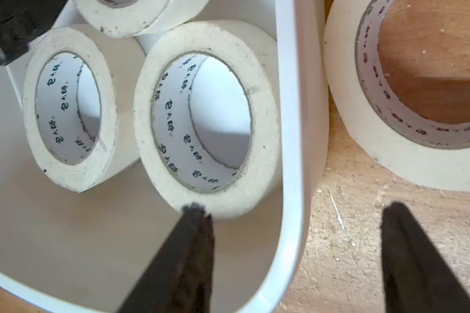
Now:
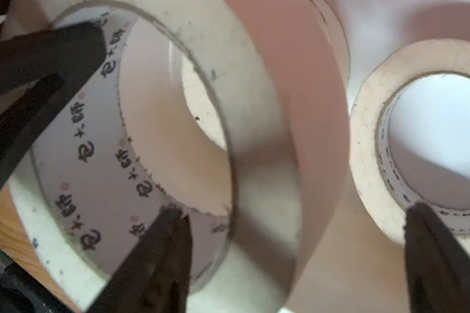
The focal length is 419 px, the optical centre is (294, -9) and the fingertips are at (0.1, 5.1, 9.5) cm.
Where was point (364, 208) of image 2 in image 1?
[160, 195]
